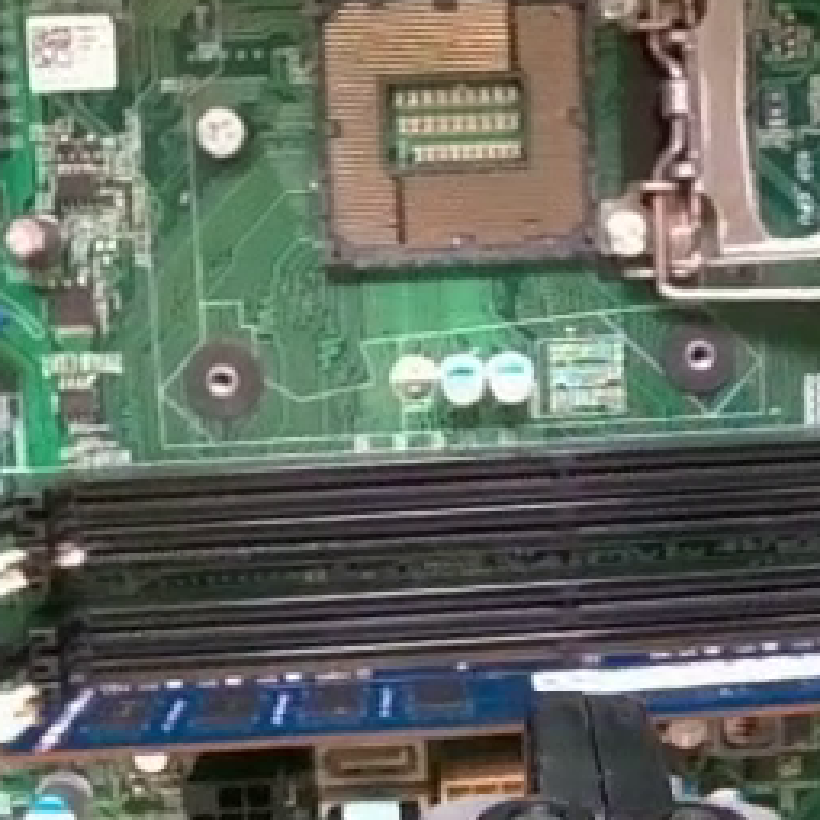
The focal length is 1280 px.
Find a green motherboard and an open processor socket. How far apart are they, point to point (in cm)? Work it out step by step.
Green motherboard: at (207, 255), depth ≈ 19.6 cm
Open processor socket: at (464, 130), depth ≈ 19.5 cm
Offset in the image plane ≈ 4.4 cm
Depth offset = 19.6 − 19.5 = 0.1 cm
Total distance = √(offset in the image plane² + depth offset²) = √(4.4² + 0.1²) = 4.4 cm
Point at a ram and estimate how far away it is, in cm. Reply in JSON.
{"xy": [303, 709], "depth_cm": 18.6}
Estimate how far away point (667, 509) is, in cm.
19.9
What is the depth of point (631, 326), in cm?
20.1
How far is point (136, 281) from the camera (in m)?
0.20
